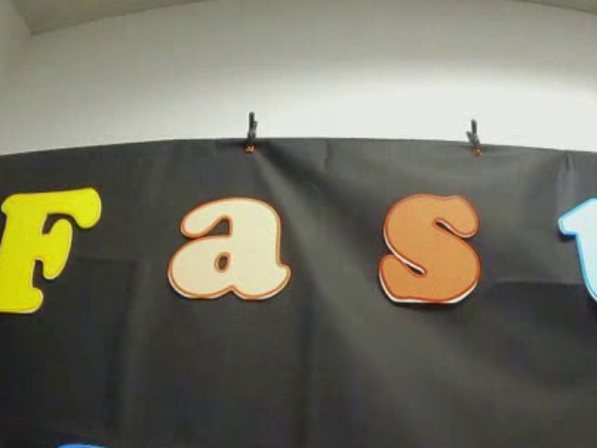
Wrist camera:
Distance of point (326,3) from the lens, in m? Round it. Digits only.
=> 2.2
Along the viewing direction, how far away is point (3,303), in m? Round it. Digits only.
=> 0.9
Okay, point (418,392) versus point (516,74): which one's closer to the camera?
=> point (418,392)
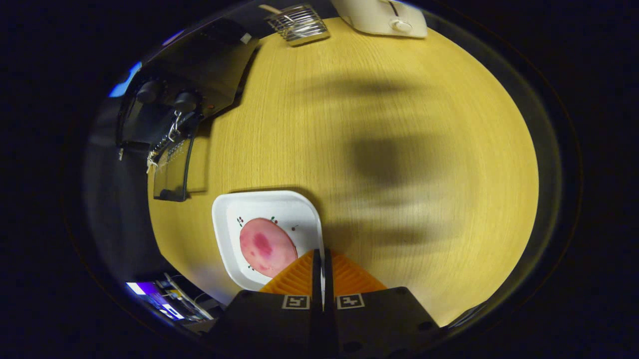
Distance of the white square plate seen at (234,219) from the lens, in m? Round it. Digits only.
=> 0.2
